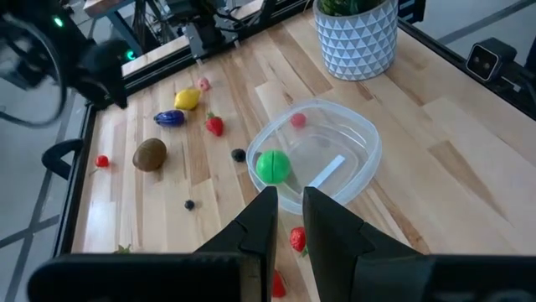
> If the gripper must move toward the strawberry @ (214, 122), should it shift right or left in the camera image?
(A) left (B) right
(A)
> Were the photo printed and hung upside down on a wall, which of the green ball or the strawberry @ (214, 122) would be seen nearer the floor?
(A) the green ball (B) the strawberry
(B)
